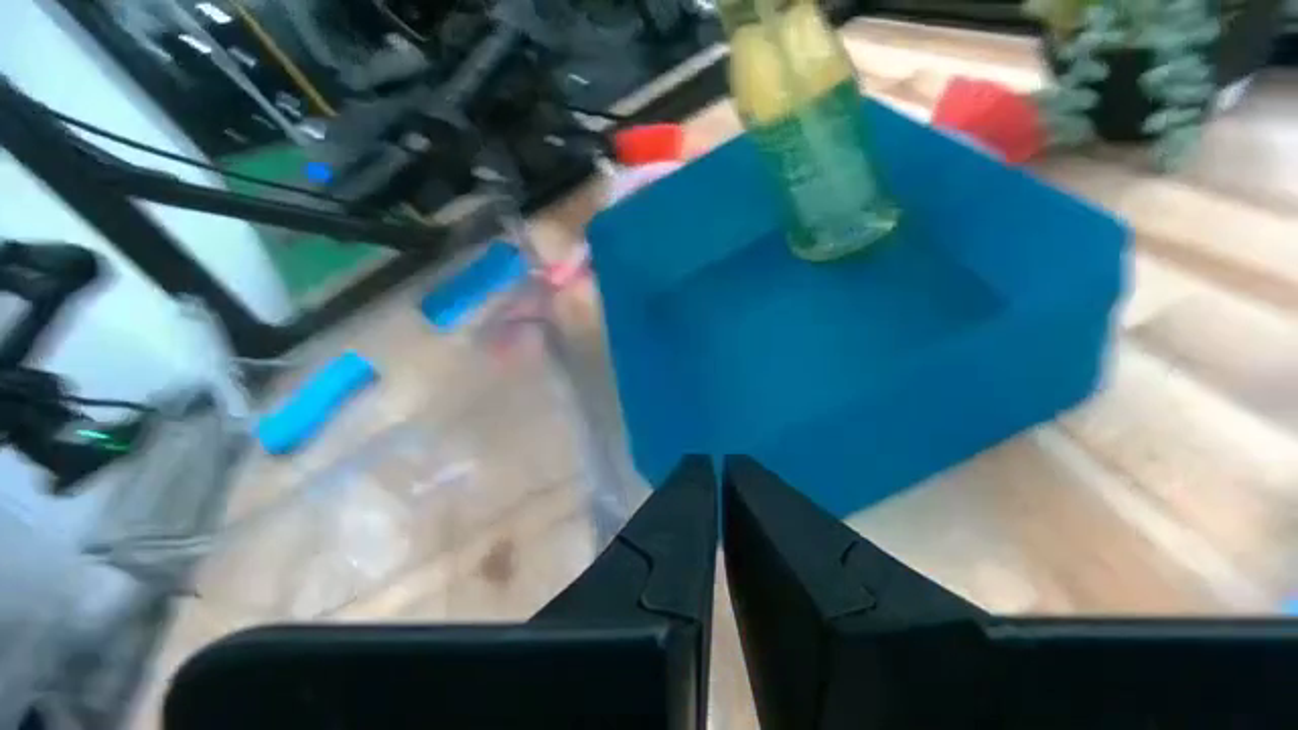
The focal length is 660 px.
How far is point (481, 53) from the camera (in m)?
0.490
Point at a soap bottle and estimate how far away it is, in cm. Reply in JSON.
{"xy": [796, 92], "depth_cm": 33.1}
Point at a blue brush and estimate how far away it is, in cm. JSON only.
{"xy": [286, 426], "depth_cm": 55.0}
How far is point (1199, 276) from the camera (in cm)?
26.6
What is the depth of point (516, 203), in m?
0.696
